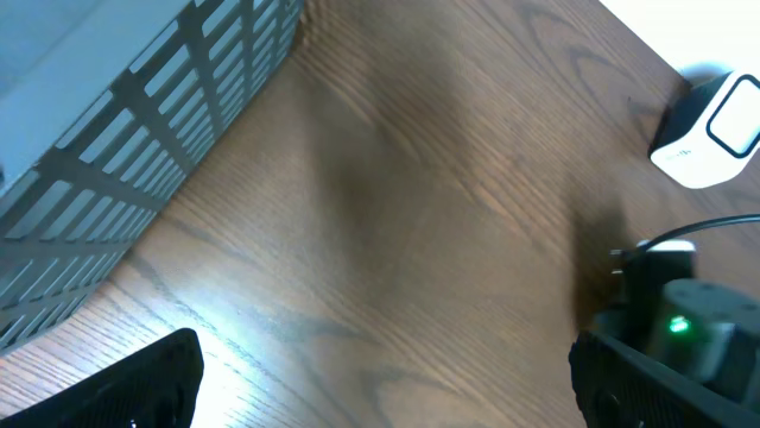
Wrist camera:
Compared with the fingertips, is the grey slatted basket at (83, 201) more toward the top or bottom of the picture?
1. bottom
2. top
2. top
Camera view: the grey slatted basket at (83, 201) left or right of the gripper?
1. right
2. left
2. left
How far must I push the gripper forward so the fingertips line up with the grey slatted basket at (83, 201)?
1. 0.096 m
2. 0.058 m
1. 0.096 m
